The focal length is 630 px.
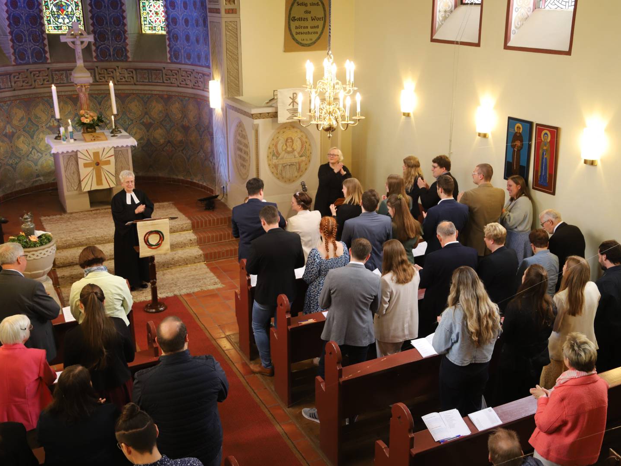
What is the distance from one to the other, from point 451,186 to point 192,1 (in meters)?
6.45

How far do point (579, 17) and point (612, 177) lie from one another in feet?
5.73

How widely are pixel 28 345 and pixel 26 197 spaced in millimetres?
6847

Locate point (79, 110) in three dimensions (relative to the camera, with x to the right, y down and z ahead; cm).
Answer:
(-372, -198, 1033)

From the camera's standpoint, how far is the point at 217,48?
10.3 meters

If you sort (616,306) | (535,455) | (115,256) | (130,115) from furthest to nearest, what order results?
(130,115) > (115,256) > (616,306) > (535,455)

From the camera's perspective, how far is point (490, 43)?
7.88 metres

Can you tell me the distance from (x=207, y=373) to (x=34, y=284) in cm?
201

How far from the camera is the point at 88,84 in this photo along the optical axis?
10000 millimetres

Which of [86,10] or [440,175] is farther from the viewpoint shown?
[86,10]

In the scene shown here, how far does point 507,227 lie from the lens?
7.45m

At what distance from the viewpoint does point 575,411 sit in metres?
3.51

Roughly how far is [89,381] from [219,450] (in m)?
0.98

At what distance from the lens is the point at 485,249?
7724mm

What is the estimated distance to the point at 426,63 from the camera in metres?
9.03

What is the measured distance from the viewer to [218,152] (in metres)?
11.0

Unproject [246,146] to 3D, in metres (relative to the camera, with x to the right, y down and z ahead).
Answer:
(-1.00, -1.35, 9.95)

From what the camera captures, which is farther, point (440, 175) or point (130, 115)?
point (130, 115)

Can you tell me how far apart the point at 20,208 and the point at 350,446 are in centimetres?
762

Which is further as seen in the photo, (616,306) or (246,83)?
(246,83)

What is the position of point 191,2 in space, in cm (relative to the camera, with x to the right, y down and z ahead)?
(-207, -399, 1105)

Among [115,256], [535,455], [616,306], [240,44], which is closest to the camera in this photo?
[535,455]

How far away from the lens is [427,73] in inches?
356
